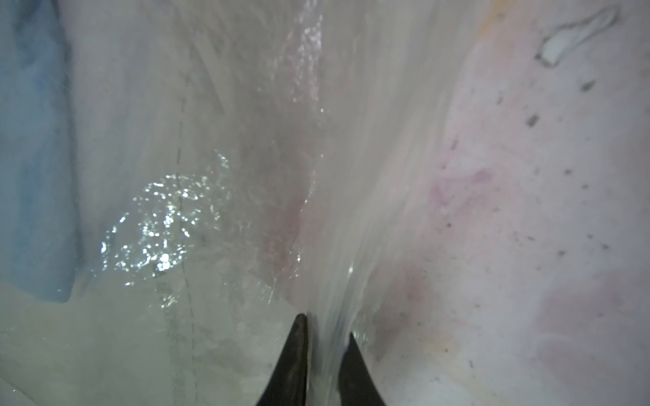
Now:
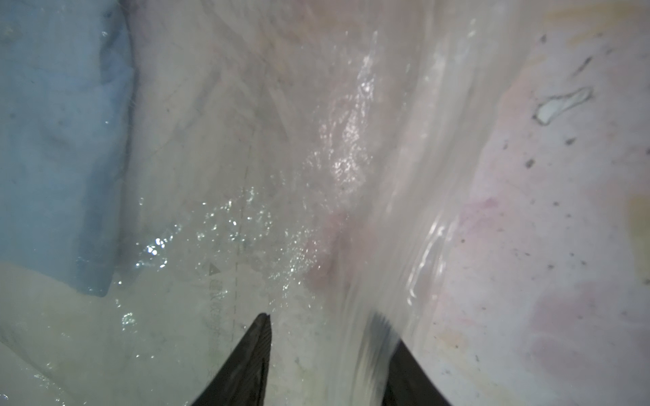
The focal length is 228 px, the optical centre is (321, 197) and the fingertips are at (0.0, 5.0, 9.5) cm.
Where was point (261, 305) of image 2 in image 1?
[219, 306]
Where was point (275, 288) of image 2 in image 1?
[231, 287]
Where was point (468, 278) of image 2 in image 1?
[457, 271]
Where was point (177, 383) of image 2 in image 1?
[146, 394]
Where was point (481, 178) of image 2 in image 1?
[469, 145]
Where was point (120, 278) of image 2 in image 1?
[79, 282]
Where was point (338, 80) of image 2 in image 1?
[278, 30]
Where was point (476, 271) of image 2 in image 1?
[467, 262]
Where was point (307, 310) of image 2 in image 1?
[269, 311]
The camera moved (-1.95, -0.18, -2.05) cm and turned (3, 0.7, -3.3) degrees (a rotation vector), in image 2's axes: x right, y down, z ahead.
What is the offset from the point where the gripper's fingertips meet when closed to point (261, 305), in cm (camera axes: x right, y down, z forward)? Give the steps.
In image 1: (219, 306)
Lens distortion: small
Without the rotation = (219, 306) rotated by (-3, -0.7, 3.3) degrees = (206, 315)
Disparity in x = 206 − 261 = -55 px
Pixels from centre = 206 − 321 = -115 px
Depth = (focal length × move right − pixels from centre × move ahead) ÷ disparity = (228 × (-1.95) − (-115) × (-2.05)) ÷ (-55) = (-444.6 − 235.75) ÷ (-55) = -680.35 ÷ (-55) = 12.4 cm
Right of the camera ≈ -3.3 cm
Down from the camera ≈ 5.5 cm
From the fingertips = (right, down, depth) − fingertips = (-3.3, 5.5, 12.4) − (0.0, 5.0, 9.5) = (-3.3, 0.5, 2.9) cm
Between the fingers? no
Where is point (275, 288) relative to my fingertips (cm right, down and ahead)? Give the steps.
In image 1: (231, 287)
Lens distortion: small
Without the rotation = (231, 287) rotated by (-3, -0.7, 3.3) degrees = (220, 296)
Disparity in x = 220 − 275 = -55 px
Pixels from centre = 220 − 321 = -101 px
Depth = (focal length × move right − pixels from centre × move ahead) ÷ disparity = (228 × (-1.95) − (-101) × (-2.05)) ÷ (-55) = (-444.6 − 207.05) ÷ (-55) = -651.65 ÷ (-55) = 11.8 cm
Right of the camera ≈ -2.4 cm
Down from the camera ≈ 4.4 cm
From the fingertips = (right, down, depth) − fingertips = (-2.4, 4.4, 11.8) − (0.0, 5.0, 9.5) = (-2.4, -0.6, 2.3) cm
Between the fingers? no
